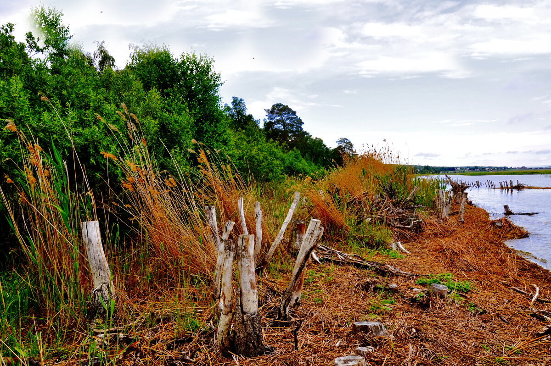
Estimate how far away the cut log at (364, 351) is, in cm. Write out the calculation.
Edge pixels: (353, 352), (373, 351)
True span ≈ 12.0 cm
Span in pixels = sqrt((373 - 353)^2 + (352 - 351)^2) = 20 px
Focal length ≈ 300 px
Distance = focal length * true span / span in pixels = 300 * 12.0 / 20 = 180.0 cm
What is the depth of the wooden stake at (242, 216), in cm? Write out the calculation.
Edge pixels: (239, 197), (245, 234)
True span ≈ 33.6 cm
Span in pixels = sqrt((245 - 239)^2 + (234 - 197)^2) = 37 px
Distance = focal length * true span / span in pixels = 300 * 33.6 / 37 = 272.4 cm
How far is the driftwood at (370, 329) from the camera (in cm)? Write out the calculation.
Edge pixels: (351, 328), (387, 331)
True span ≈ 22.5 cm
Span in pixels = sqrt((387 - 351)^2 + (331 - 328)^2) = 36 px
Distance = focal length * true span / span in pixels = 300 * 22.5 / 36 = 187.5 cm
